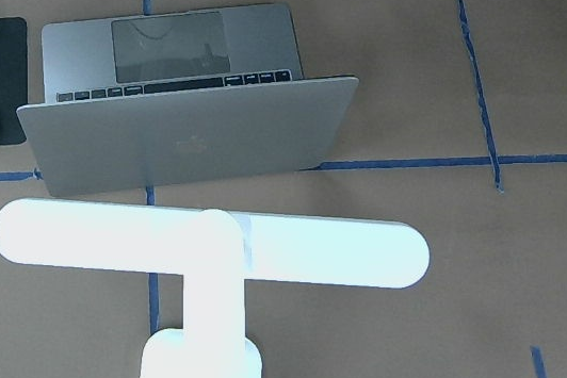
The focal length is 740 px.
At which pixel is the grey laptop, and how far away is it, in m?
(178, 101), 0.653 m
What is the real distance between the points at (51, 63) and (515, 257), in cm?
57.3
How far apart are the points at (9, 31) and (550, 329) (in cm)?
69.7
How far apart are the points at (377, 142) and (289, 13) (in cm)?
19.5
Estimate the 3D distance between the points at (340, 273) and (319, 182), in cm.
38.3
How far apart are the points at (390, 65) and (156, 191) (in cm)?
32.9
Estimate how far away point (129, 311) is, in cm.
77.4
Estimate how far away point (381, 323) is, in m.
0.779
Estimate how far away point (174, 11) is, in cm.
91.6
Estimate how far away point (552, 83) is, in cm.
90.4
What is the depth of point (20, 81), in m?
0.877
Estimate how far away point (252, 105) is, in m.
0.671
